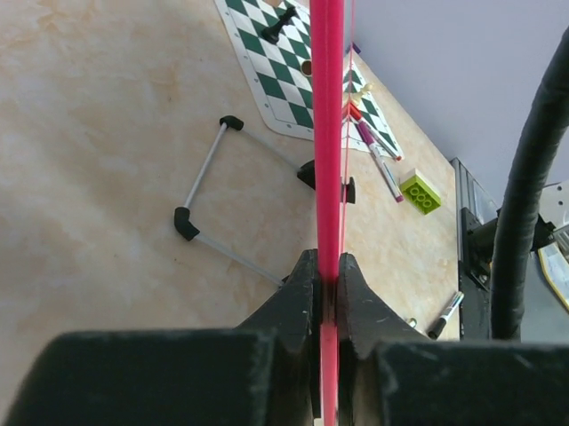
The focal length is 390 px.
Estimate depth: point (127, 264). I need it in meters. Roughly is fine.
0.25
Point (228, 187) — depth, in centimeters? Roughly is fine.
35
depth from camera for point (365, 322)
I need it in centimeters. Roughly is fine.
8
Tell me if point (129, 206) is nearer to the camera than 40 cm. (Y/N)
Y
